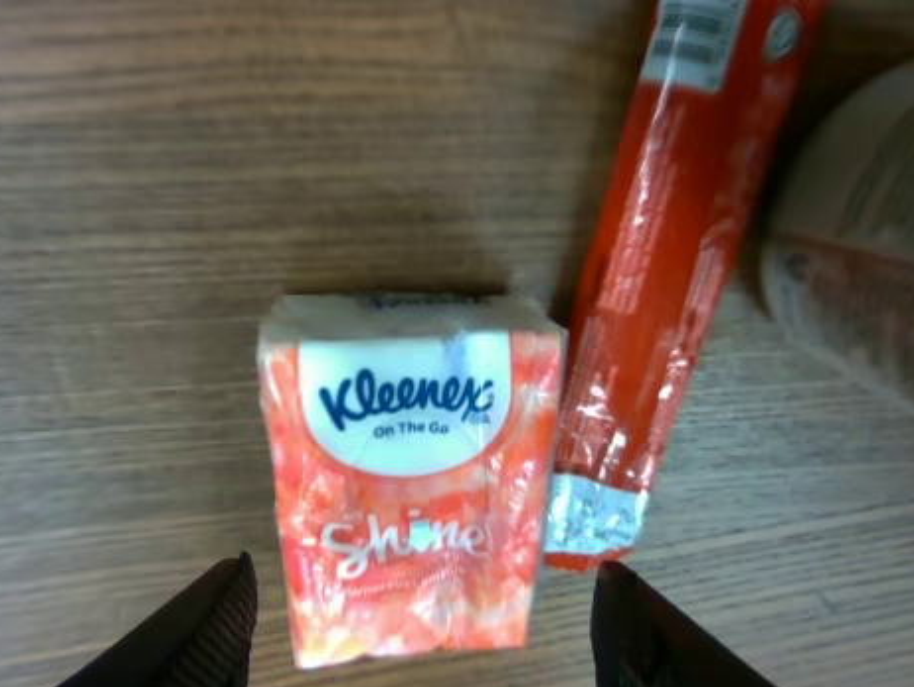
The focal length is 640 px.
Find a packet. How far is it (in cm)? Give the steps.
Pixel: (410, 377)
Endpoints: (276, 483), (547, 477)
Span in the image = √((547 − 276)² + (483 − 477)²) = 271 px
Real span ≈ 4.8 cm
Depth = focal length × real span ÷ span in the image = 640 × 4.8 ÷ 271 = 11.3 cm
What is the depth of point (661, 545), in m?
0.176
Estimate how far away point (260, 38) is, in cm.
10.6
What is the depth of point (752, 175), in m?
0.120
